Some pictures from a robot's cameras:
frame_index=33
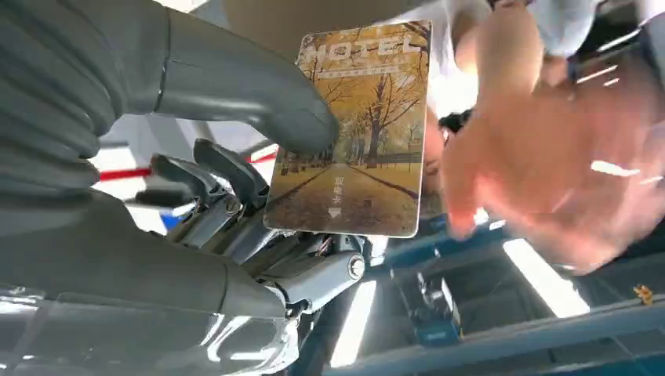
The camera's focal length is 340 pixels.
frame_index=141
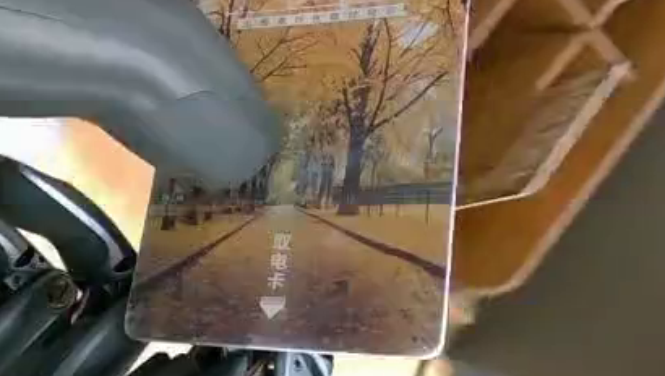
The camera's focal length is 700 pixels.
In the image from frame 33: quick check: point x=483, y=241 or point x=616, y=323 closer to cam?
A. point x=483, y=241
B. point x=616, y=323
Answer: B
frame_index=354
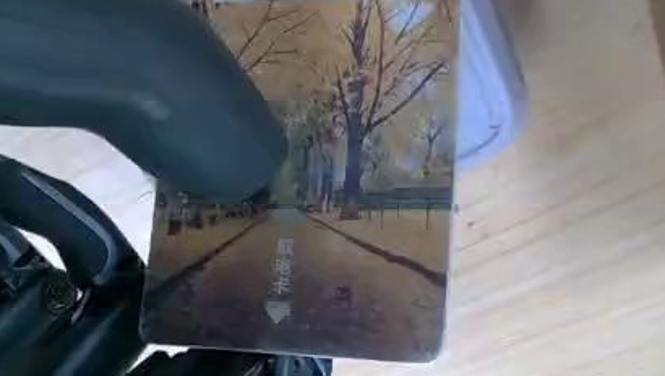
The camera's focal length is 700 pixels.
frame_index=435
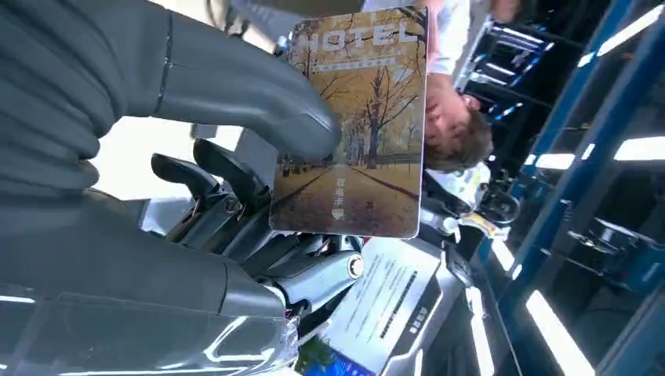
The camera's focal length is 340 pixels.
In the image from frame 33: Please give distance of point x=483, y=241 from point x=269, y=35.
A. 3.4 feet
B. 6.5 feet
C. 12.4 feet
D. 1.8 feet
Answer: C
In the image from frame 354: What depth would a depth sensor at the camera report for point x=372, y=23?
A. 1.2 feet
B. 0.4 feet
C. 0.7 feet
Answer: B
